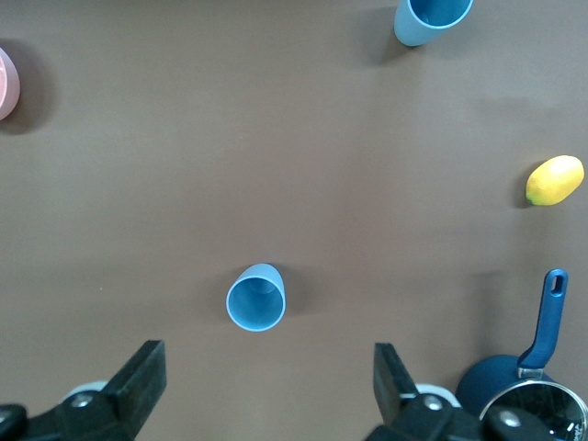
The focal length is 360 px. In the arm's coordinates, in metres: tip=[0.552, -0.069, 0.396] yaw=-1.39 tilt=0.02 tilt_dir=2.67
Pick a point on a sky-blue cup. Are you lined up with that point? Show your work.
Sky-blue cup: at (255, 298)
Going straight down, the gripper lands at: (290, 226)
Error right in the image ≈ -0.055 m
Error up in the image ≈ -0.109 m
Image right, in the arm's axes = (cos(yaw), sin(yaw)) = (cos(-1.39), sin(-1.39)) = (0.180, -0.984)
Image up, in the arm's axes = (-sin(yaw), cos(yaw)) = (0.984, 0.180)
Move = error right × image right + error up × image up = -0.055 × (0.180, -0.984) + (-0.109) × (0.984, 0.180) = (-0.117, 0.035) m
Goal = tip + move = (0.552, -0.069) + (-0.117, 0.035) = (0.435, -0.034) m
Length of the move = √((-0.117)² + 0.035²) = 0.122 m
Lined up (within 0.02 m)? 0.122 ≥ 0.02, so no
